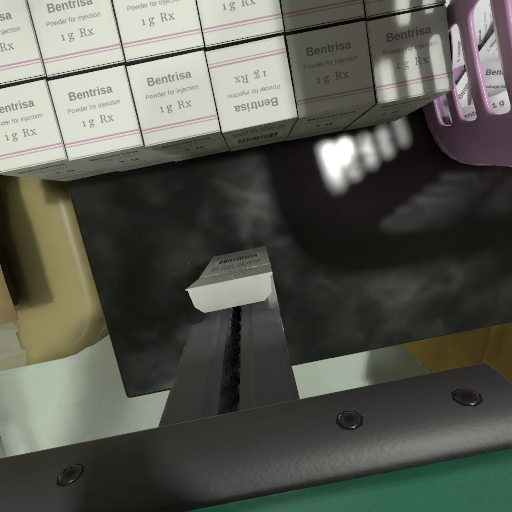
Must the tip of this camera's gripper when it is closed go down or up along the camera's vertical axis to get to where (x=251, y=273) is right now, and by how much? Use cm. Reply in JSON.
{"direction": "up", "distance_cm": 1.9}

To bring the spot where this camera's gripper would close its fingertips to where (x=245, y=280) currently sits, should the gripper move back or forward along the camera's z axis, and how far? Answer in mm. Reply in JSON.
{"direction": "back", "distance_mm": 39}

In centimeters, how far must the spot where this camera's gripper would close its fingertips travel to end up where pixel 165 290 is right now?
8.7

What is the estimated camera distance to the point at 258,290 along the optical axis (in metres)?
0.15

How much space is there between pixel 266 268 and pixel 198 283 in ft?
0.10

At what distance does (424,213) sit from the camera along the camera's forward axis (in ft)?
0.80

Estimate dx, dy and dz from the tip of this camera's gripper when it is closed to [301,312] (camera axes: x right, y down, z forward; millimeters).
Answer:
(39, 13, 71)

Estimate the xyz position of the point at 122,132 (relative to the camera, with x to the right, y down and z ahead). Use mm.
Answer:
(-62, -58, 170)

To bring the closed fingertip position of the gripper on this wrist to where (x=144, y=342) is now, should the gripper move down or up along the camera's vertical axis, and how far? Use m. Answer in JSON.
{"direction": "down", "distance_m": 0.035}

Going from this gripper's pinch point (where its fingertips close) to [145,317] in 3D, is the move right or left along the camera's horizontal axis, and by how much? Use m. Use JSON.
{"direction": "left", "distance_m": 0.070}

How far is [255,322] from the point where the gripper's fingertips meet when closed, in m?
0.05

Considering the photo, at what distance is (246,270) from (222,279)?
0.064ft

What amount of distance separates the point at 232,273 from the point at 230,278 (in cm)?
1.9

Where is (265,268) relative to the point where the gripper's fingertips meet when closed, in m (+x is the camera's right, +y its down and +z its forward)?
(0.012, -0.021, -0.022)

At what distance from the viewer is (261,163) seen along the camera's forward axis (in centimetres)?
23.9

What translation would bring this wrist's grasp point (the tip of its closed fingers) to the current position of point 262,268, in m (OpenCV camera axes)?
(0.010, -0.021, -0.019)

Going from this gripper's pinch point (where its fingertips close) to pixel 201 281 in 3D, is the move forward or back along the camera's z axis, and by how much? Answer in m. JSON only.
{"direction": "back", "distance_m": 0.020}

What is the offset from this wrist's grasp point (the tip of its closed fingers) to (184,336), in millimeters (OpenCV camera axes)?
(-43, 30, 72)

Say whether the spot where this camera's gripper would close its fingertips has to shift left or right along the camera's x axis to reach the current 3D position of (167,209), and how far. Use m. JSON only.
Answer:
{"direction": "left", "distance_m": 0.052}

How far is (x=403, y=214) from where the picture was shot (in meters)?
0.24
